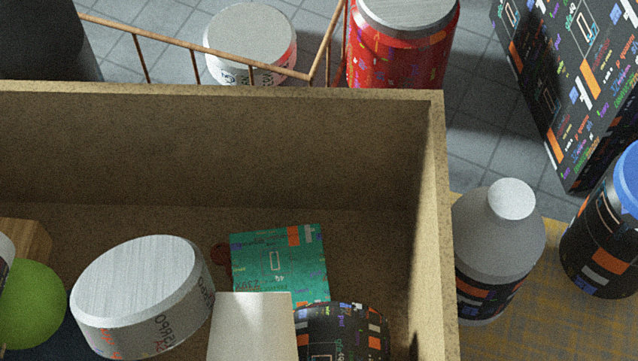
In camera coordinates, the can seen at <250, 40> has a depth of 70.5 cm.
The key seen at <223, 257> has a depth from the camera of 63.3 cm.
Of the point at <580, 64> and the bottle seen at <493, 247>, the one with the larger depth is the point at <580, 64>.
The point at <16, 210> is at a depth of 65.7 cm.
